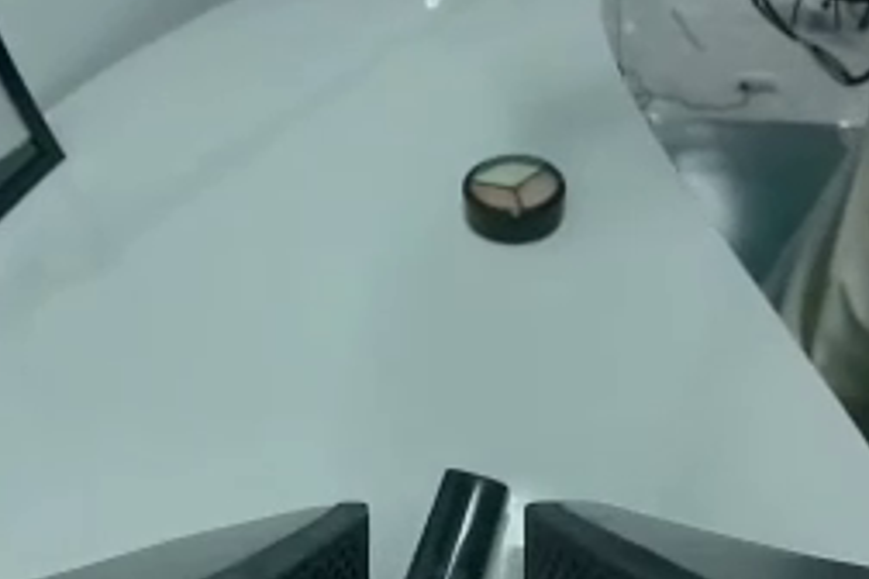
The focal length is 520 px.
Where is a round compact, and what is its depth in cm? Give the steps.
Position in the image: (515, 198)
Endpoints: (463, 199), (563, 199)
Span in pixels = 563 − 463 = 100 px
Actual span ≈ 4.6 cm
Depth = focal length × actual span ÷ span in pixels = 520 × 4.6 ÷ 100 = 23.9 cm
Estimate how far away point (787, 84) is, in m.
2.081
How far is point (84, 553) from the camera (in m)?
0.149
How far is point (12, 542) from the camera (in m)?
0.150
